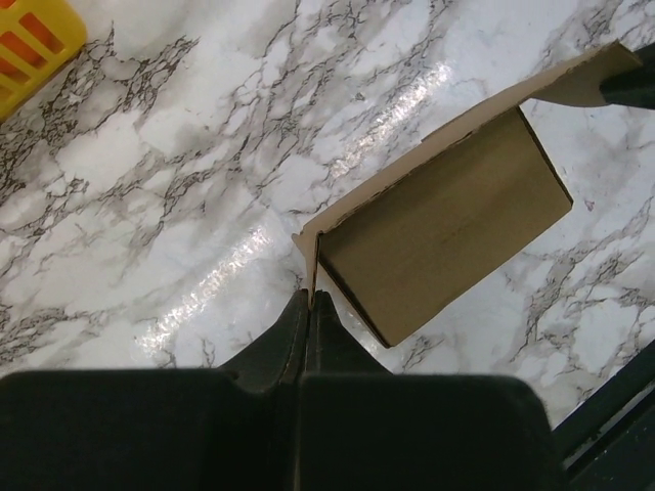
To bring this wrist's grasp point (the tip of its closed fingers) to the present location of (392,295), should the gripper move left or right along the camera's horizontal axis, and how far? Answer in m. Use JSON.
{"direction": "right", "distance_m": 0.033}

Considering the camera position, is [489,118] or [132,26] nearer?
[489,118]

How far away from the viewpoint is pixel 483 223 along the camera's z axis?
17.6 cm

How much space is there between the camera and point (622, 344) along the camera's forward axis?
292mm

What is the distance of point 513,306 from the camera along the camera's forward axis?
0.287 metres

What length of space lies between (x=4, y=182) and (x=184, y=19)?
165 mm

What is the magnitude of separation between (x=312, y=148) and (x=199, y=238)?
100mm

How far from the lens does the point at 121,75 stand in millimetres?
270

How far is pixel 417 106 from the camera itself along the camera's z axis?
28.1 cm

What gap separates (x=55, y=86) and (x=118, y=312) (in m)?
0.159

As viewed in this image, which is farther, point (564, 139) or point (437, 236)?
point (564, 139)

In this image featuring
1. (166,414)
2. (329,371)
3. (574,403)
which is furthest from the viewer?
(574,403)

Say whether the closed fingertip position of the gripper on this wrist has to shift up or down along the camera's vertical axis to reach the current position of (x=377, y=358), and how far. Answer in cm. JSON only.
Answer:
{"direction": "down", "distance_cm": 5.8}

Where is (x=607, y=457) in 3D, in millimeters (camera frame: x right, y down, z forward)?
(205, 153, 293)

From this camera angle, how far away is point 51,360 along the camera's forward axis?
10.72 inches

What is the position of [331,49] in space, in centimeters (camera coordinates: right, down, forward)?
(0.1, -14.0, 27.7)

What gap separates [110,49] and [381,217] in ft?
0.771

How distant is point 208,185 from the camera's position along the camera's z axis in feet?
0.902

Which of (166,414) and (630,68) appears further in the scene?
(630,68)

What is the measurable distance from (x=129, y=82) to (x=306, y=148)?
0.422 feet

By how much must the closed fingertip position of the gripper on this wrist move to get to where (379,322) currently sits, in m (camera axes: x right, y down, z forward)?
(0.027, 0.012, 0.022)

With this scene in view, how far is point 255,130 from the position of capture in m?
0.276

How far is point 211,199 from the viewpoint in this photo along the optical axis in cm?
27.5

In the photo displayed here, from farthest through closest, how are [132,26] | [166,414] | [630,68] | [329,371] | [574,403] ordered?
[574,403]
[132,26]
[630,68]
[329,371]
[166,414]

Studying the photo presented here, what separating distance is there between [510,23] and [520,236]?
19.1cm

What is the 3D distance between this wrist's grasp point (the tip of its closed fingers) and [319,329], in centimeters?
4.6

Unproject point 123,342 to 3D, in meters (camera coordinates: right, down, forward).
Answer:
(-0.143, 0.063, 0.274)
